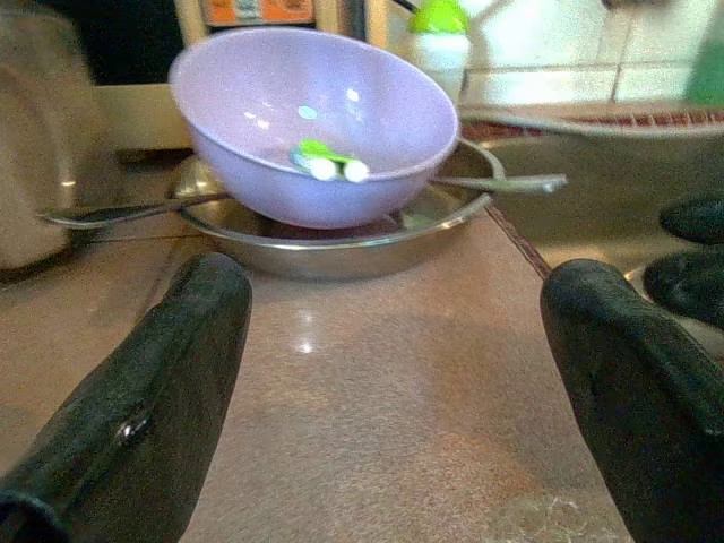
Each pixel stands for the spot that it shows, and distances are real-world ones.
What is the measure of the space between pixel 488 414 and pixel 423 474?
0.102 ft

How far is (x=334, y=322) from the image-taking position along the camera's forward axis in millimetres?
187

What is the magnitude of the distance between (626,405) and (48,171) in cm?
24.0

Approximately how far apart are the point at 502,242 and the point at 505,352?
8.6 centimetres

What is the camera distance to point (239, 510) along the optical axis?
12.2 cm

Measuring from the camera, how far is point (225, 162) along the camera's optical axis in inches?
7.48

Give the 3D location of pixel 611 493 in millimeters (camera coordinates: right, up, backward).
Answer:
(40, -35, -73)

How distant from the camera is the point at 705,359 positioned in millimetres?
63

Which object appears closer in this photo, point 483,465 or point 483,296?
point 483,465

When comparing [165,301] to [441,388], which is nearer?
[165,301]

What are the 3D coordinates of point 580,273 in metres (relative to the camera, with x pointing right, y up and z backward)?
(0.045, 0.000, -0.093)

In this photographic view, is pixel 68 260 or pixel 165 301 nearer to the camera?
pixel 165 301

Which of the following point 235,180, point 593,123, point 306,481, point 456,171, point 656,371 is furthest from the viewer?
point 593,123

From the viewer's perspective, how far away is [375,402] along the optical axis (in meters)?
0.152

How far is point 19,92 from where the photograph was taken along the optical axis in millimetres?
192

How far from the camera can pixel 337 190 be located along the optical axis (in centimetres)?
18.8

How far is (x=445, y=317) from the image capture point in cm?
18.9

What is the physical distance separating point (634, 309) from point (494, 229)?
0.606 feet

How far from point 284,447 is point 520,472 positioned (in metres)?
0.070

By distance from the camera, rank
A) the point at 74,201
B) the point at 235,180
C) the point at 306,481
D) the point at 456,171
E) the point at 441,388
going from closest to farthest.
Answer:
the point at 306,481 < the point at 441,388 < the point at 235,180 < the point at 74,201 < the point at 456,171

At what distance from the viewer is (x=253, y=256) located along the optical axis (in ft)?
0.624

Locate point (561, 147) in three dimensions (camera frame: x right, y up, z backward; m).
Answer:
(0.189, 0.121, -0.434)

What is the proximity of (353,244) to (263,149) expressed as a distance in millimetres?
96
